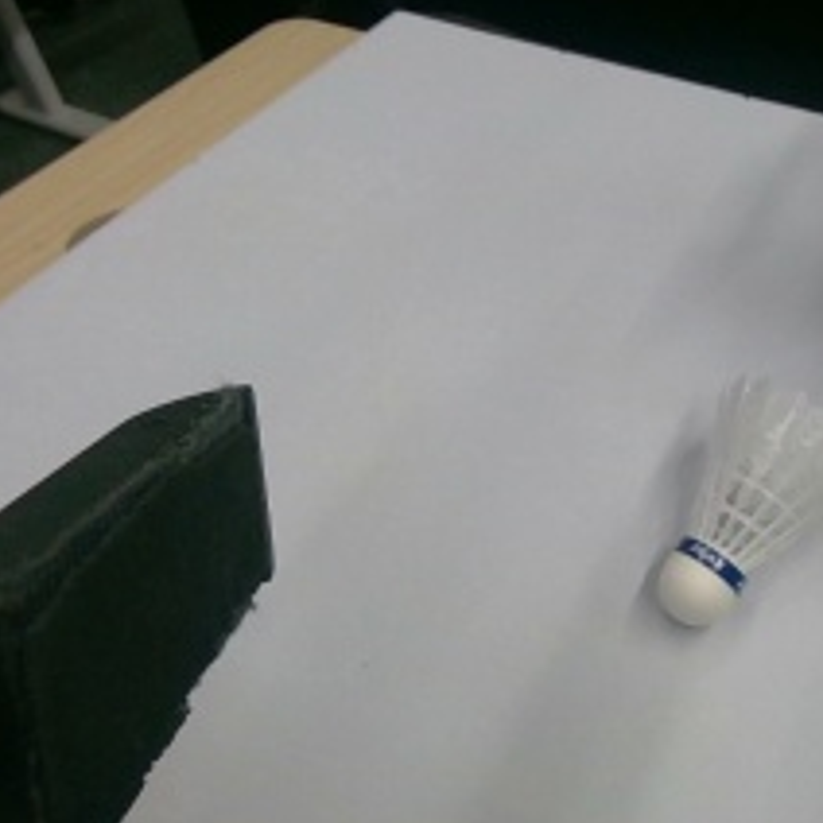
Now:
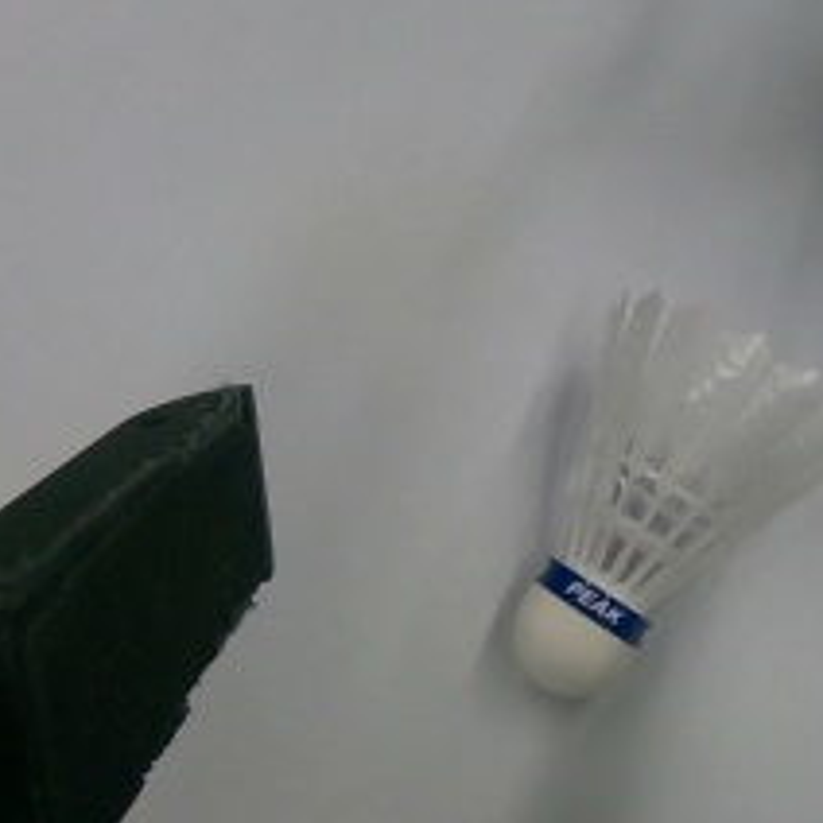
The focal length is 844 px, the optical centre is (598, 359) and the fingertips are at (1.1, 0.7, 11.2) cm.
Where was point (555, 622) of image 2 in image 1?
[686, 573]
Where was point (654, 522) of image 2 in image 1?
[757, 518]
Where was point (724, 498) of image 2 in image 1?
[800, 506]
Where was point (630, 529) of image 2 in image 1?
[741, 521]
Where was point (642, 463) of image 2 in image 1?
[747, 477]
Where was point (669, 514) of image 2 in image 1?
[766, 513]
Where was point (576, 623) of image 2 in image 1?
[701, 573]
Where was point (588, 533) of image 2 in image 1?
[711, 520]
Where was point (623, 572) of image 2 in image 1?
[732, 544]
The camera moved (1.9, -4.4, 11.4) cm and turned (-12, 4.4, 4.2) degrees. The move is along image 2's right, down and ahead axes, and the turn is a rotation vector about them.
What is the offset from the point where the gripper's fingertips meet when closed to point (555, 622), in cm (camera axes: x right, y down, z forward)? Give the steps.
Same point in image 1: (686, 573)
Lens distortion: small
Without the rotation = (686, 573) rotated by (12, -4.4, -4.2) degrees = (628, 387)
Disparity in y = 387 - 622 = -235 px
Pixels from centre = 387 - 359 = 28 px
Depth = (focal length * move down - pixels from centre * move ahead) / disparity = (844 * (-4.4) - 28 * 11.4) / (-235) = (-3713.6 - 319.2) / (-235) = -4032.8 / (-235) = 17.2 cm
Right of the camera = (x - centre x) * depth / focal length = (555 - 598) * 17.2 / 844 = -0.9 cm
Down from the camera = (y - centre y) * depth / focal length = (622 - 359) * 17.2 / 844 = 5.4 cm
From the fingertips = (right, down, depth) - fingertips = (-0.9, 5.4, 17.2) - (1.1, 0.7, 11.2) = (-2.0, 4.7, 6.0) cm
If I closed now, would that point be between the fingertips? no
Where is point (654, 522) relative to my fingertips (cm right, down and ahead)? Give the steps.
Same point in image 1: (757, 518)
Lens distortion: small
Without the rotation = (757, 518) rotated by (12, -4.4, -4.2) degrees = (693, 329)
Disparity in y = 329 - 522 = -193 px
Pixels from centre = 329 - 359 = -30 px
Depth = (focal length * move down - pixels from centre * move ahead) / disparity = (844 * (-4.4) - (-30) * 11.4) / (-193) = (-3713.6 - (-342)) / (-193) = -3371.6 / (-193) = 17.5 cm
Right of the camera = (x - centre x) * depth / focal length = (654 - 598) * 17.5 / 844 = 1.2 cm
Down from the camera = (y - centre y) * depth / focal length = (522 - 359) * 17.5 / 844 = 3.4 cm
From the fingertips = (right, down, depth) - fingertips = (1.2, 3.4, 17.5) - (1.1, 0.7, 11.2) = (0.1, 2.7, 6.3) cm
If I closed now, would that point be between the fingertips? no
